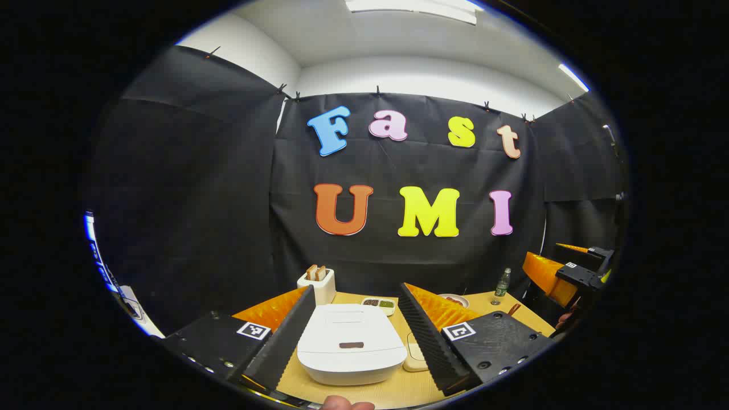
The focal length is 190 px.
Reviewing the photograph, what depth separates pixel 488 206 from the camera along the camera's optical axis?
831mm

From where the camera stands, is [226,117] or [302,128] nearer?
[226,117]

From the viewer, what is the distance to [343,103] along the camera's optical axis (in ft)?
3.092

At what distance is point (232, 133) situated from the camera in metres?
0.623

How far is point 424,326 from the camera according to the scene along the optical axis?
0.240 ft

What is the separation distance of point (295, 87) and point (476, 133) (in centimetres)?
133.3

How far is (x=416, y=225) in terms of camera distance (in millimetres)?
887

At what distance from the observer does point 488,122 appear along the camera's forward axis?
2.774 feet

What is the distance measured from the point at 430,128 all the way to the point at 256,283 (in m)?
1.356

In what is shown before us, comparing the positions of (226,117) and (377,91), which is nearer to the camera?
(226,117)

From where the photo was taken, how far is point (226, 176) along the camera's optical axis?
0.639 metres

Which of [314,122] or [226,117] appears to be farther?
[314,122]

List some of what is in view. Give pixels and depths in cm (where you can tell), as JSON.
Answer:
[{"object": "toaster", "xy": [319, 283], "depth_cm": 61.4}, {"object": "two-part sauce dish", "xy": [381, 303], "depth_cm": 68.9}, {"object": "green bottle", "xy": [502, 283], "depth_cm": 54.4}, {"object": "white rice cooker", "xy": [350, 347]}]

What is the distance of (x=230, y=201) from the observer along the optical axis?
0.667 meters

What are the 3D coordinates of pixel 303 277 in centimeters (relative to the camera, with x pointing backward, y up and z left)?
(-65.5, -32.0, 24.4)

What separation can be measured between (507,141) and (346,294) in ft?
4.469

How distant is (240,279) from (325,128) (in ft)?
3.355

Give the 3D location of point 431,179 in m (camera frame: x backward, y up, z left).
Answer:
(-0.893, 0.167, -0.357)
